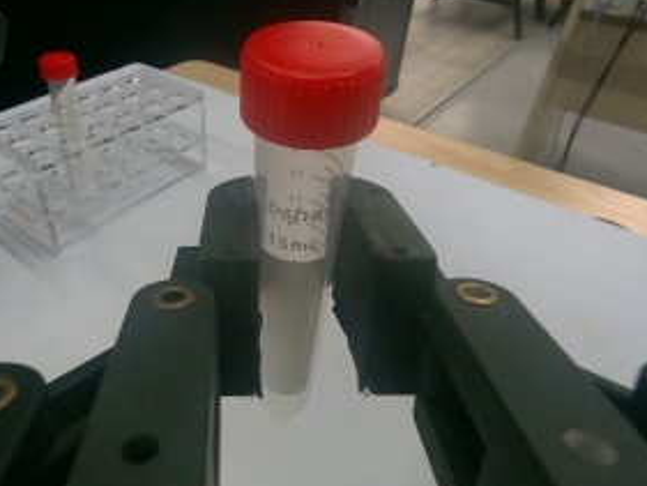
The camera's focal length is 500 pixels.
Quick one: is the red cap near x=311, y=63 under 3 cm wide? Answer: Yep.
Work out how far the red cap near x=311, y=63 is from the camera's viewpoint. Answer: Approx. 6.5 cm.
